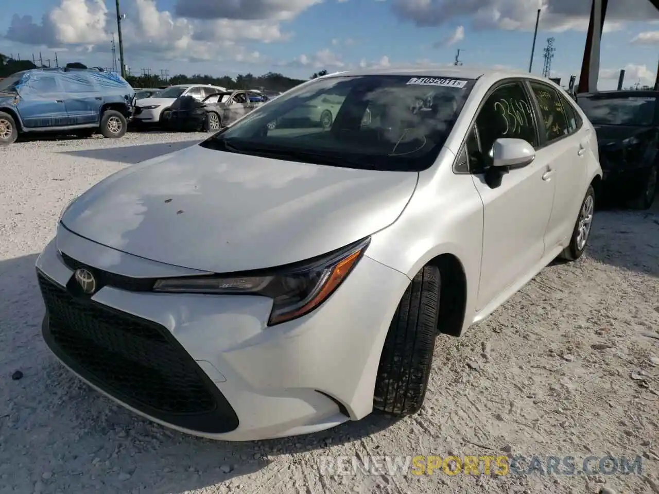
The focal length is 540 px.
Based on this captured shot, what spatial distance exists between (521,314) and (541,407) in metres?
1.10

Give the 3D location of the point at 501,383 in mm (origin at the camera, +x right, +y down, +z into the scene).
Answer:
(901, 715, 2820)

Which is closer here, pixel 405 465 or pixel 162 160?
pixel 405 465

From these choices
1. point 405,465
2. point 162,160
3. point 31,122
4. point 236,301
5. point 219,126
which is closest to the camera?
point 236,301

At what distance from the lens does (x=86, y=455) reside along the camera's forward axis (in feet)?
7.34

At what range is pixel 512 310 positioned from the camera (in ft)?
12.1

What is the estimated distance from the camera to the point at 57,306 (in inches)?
89.8

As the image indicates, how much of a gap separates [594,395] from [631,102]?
5881 millimetres

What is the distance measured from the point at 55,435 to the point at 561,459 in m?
2.18

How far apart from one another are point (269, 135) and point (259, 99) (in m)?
16.5

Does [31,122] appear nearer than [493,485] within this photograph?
No

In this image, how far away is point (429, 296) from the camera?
228 cm

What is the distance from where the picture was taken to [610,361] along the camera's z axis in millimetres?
3061

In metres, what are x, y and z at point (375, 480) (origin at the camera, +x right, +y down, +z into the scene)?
(0.18, 0.93, 2.15)

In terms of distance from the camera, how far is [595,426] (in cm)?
248

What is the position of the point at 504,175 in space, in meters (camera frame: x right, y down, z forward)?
(0.93, -0.38, 2.87)

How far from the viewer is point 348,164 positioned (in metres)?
2.59

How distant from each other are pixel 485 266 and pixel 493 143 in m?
0.63

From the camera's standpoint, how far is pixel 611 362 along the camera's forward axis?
305 cm

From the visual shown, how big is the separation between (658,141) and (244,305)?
6.56 metres

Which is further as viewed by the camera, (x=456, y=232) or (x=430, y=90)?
(x=430, y=90)

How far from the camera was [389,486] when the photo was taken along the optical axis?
83.5 inches

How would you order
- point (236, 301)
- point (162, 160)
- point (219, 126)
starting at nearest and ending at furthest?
point (236, 301) → point (162, 160) → point (219, 126)
